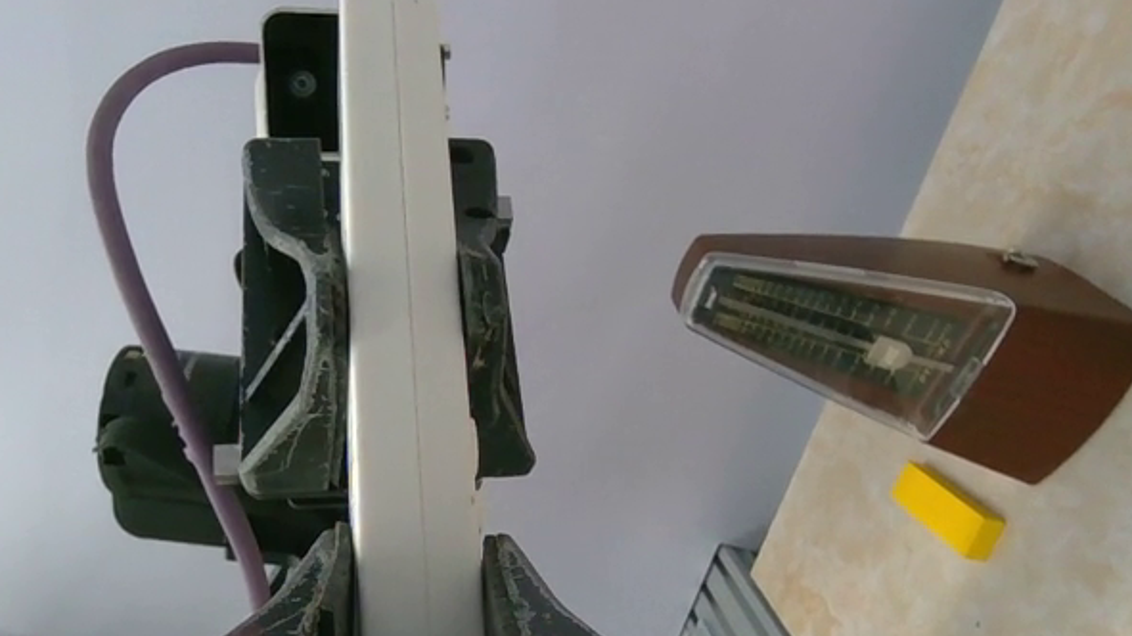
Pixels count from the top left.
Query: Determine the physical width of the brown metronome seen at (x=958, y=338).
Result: 9.8 centimetres
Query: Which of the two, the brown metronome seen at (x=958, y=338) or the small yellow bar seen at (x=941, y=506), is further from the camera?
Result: the small yellow bar
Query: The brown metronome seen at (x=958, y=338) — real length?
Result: 19.2 centimetres
